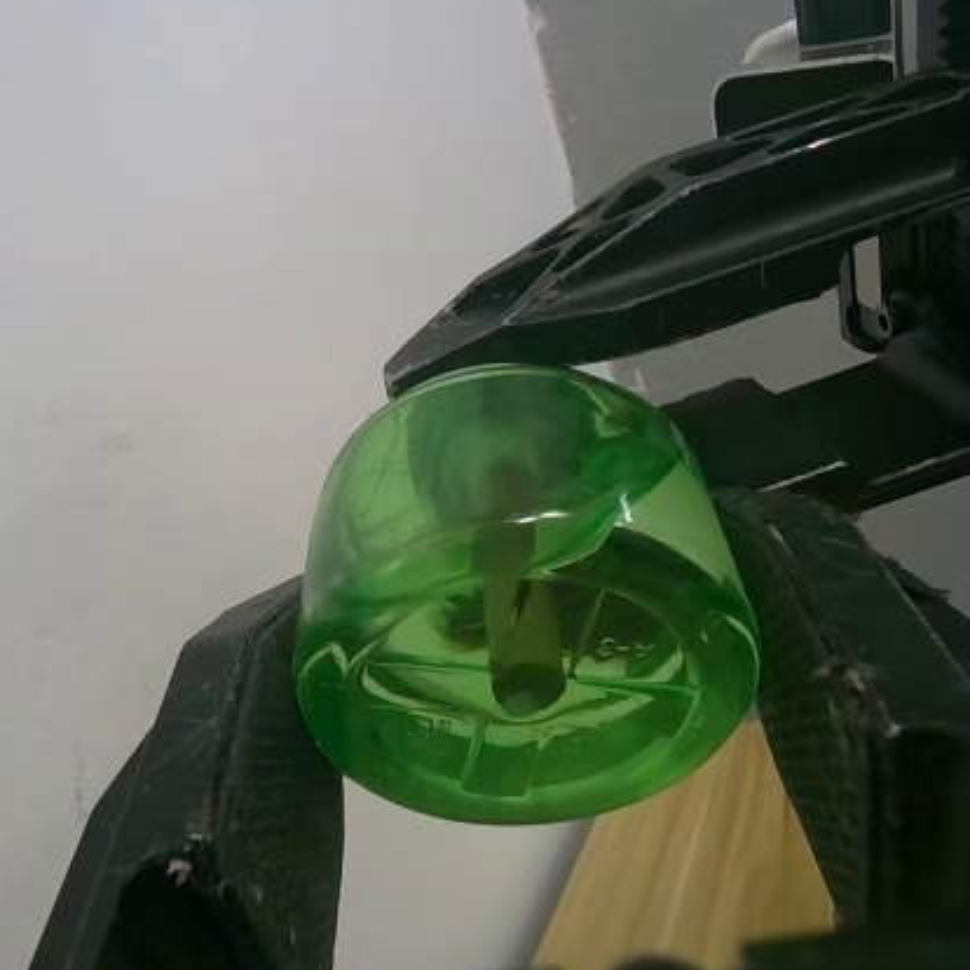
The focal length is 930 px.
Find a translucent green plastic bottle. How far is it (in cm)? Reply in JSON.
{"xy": [530, 636], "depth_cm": 8.3}
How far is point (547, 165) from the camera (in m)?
0.613
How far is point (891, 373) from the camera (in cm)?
13.6
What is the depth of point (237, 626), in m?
0.089
